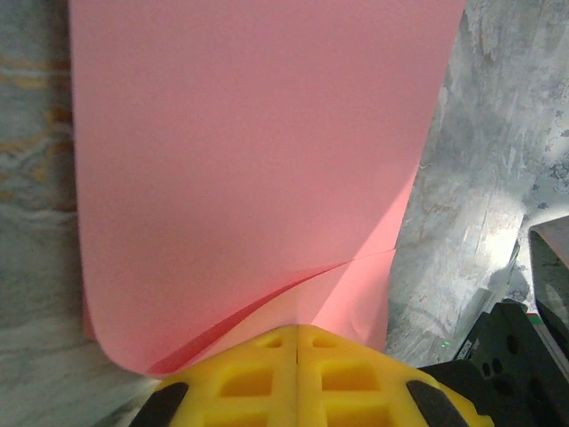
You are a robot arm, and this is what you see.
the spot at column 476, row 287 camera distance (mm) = 334
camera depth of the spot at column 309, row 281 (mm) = 94
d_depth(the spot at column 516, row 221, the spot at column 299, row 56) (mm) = 375
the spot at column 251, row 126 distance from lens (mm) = 65
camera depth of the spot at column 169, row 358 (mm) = 64
